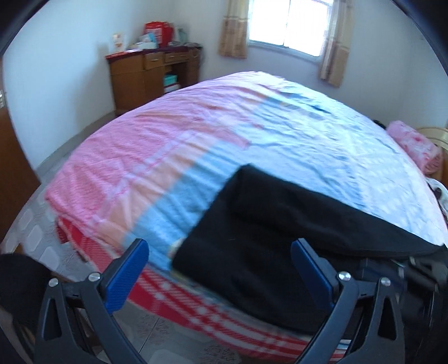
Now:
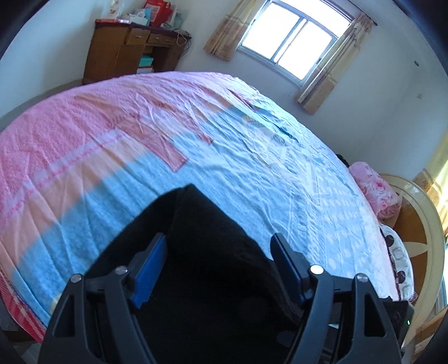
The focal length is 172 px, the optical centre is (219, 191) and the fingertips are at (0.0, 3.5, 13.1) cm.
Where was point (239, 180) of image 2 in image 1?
[292, 150]
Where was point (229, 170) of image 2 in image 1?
[282, 144]
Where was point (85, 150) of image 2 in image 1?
[173, 146]
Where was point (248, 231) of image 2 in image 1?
[308, 184]
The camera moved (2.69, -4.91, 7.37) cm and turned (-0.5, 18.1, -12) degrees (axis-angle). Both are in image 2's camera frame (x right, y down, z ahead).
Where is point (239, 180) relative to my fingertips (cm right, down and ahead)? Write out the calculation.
Same point in image 1: (292, 150)
Lens distortion: too large to triangulate
Estimated depth: about 30.0 cm
Right of the camera = (x - centre x) * depth / focal length = (239 - 219) * 30.0 / 172 = 3.5 cm
Down from the camera = (y - centre y) * depth / focal length = (180 - 191) * 30.0 / 172 = -1.9 cm
From the fingertips = (right, down, depth) - fingertips = (3.5, -1.9, 30.0) - (0.0, 3.5, 13.1) = (3.5, -5.4, 16.9) cm
Between the fingers? no
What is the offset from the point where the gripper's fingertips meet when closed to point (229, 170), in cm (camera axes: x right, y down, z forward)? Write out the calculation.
Same point in image 1: (282, 144)
Lens distortion: too large to triangulate
Estimated depth: about 30.2 cm
Right of the camera = (x - centre x) * depth / focal length = (229 - 219) * 30.2 / 172 = 1.8 cm
Down from the camera = (y - centre y) * depth / focal length = (170 - 191) * 30.2 / 172 = -3.7 cm
From the fingertips = (right, down, depth) - fingertips = (1.8, -3.7, 30.2) - (0.0, 3.5, 13.1) = (1.8, -7.2, 17.1) cm
Between the fingers? no
